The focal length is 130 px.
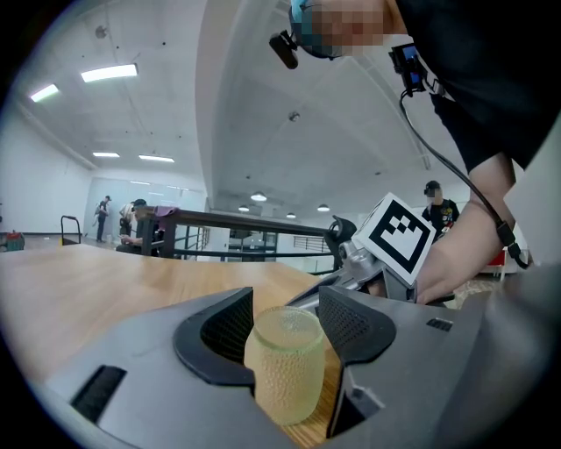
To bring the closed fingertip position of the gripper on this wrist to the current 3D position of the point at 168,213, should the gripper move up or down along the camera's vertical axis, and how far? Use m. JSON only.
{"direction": "up", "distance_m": 0.110}

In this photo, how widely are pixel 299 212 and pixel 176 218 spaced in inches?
264.32

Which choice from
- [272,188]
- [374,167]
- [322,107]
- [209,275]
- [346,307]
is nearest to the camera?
[346,307]

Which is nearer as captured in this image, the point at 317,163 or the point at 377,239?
the point at 377,239

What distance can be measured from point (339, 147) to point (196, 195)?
5163 millimetres

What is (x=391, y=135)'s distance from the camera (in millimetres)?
2347

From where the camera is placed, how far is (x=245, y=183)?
5.414 metres

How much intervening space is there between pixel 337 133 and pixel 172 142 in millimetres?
4980

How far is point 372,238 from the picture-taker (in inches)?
4.11

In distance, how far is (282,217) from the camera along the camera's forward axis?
7197mm

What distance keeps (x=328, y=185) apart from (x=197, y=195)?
5293mm

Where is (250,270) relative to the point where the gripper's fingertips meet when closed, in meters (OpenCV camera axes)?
(-0.158, 0.163, 0.471)

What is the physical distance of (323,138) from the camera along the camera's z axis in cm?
292.4

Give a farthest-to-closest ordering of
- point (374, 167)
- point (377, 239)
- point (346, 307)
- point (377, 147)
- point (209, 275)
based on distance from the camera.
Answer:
point (374, 167) → point (377, 147) → point (209, 275) → point (377, 239) → point (346, 307)

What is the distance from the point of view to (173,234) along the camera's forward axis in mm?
655

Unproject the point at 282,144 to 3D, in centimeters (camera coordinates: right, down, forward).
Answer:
(-0.4, -216.0, 327.1)

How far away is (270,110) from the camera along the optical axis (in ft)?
7.399

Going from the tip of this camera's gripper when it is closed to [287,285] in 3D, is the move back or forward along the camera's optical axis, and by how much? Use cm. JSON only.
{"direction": "forward", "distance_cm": 33.0}

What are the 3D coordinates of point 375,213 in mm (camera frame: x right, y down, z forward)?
(87, -10, 109)

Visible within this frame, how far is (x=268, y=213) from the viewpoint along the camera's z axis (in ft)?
22.613

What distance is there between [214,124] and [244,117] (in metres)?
1.462

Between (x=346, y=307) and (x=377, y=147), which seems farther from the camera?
(x=377, y=147)

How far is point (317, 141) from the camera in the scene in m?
3.072

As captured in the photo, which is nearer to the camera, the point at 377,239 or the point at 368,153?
the point at 377,239

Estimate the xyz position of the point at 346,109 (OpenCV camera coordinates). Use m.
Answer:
(1.289, -2.320, 2.018)

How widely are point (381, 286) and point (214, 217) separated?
0.856 m

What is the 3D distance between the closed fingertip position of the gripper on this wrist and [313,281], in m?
0.450
